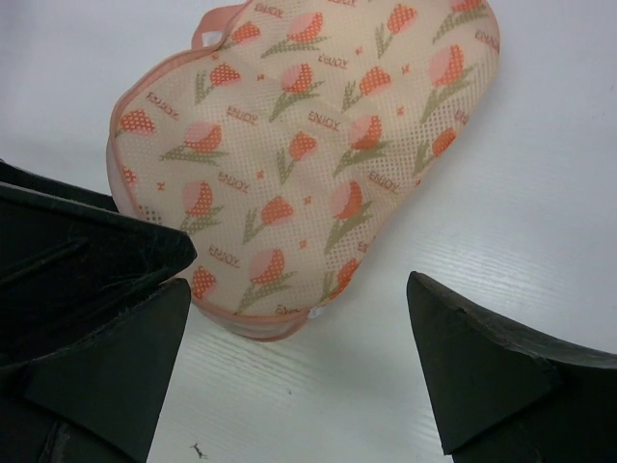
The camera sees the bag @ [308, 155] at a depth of 268 millimeters.
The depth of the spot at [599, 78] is 289 millimeters.
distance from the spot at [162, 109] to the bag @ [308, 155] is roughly 103 millimeters
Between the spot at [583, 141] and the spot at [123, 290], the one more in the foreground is the spot at [123, 290].
